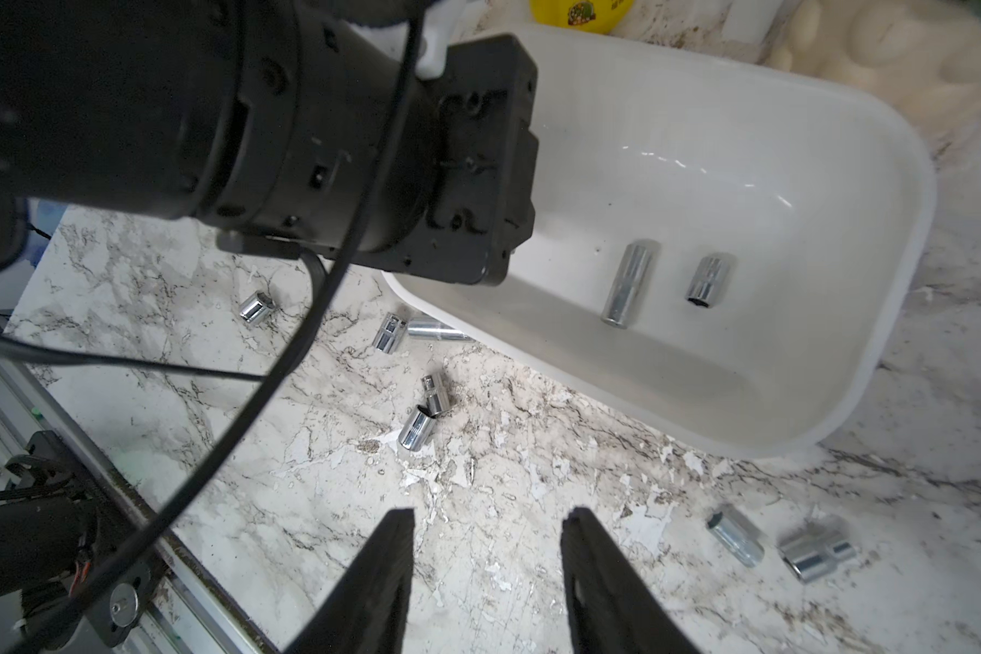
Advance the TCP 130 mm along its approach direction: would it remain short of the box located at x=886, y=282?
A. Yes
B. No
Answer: B. No
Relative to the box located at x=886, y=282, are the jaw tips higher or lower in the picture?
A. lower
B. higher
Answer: A. lower
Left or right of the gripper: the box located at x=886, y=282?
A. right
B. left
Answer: A. right
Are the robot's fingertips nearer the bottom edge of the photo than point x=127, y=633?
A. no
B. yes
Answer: A. no
